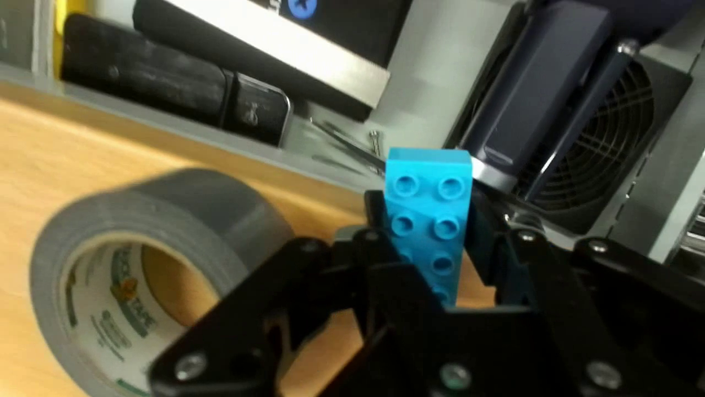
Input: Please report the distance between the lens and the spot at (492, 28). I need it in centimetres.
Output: 28 centimetres
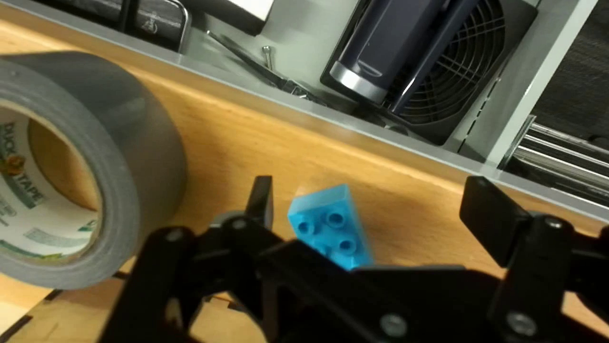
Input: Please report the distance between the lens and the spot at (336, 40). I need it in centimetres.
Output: 29 centimetres
